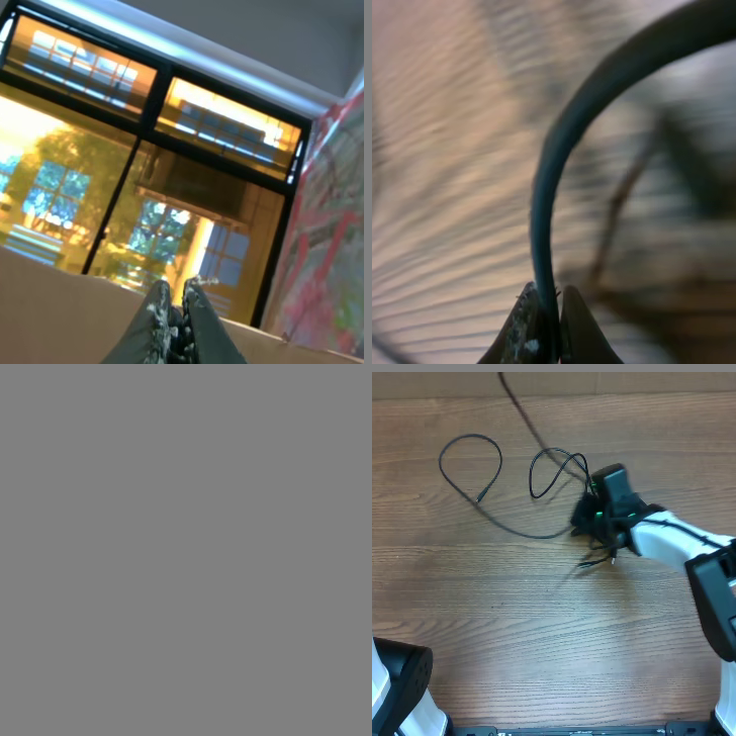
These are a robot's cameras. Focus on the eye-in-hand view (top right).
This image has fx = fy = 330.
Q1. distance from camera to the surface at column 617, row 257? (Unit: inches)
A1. 3.8 in.

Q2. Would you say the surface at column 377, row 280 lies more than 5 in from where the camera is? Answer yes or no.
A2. Yes.

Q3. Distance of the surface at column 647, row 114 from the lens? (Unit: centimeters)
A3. 8.8 cm.

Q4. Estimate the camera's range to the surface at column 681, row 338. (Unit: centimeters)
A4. 8.8 cm.

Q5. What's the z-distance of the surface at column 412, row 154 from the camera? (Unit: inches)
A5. 6.2 in.

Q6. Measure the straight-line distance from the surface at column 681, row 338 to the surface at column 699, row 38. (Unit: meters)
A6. 0.078 m.

